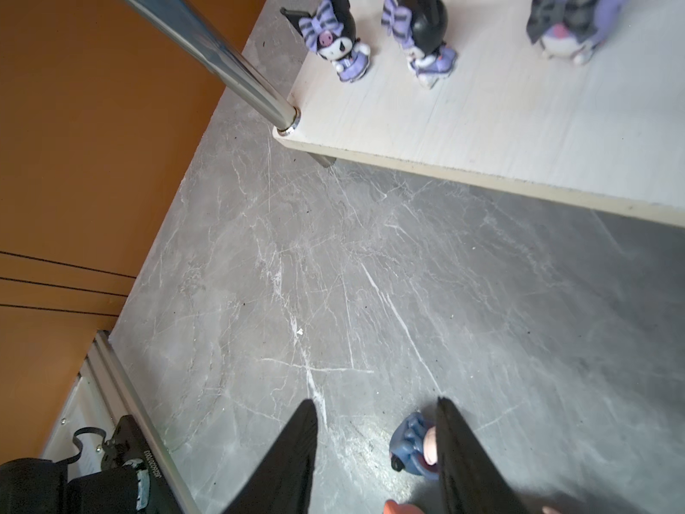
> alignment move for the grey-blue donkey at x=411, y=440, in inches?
1.0 inches to the right, 3.9 inches down.
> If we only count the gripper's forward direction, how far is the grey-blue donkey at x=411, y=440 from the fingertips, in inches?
About 2.0 inches.
